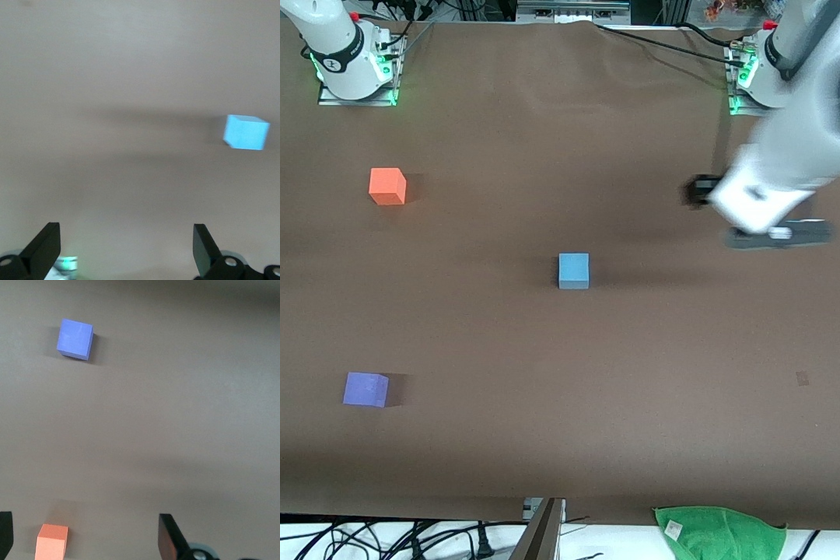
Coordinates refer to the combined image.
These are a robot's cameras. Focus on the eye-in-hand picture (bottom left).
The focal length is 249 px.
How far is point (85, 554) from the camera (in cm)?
59.6
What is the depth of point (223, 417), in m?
0.561
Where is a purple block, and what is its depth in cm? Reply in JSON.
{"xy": [74, 338], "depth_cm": 47.8}
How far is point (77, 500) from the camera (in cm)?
57.9
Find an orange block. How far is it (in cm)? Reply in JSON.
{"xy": [52, 544], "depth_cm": 53.3}
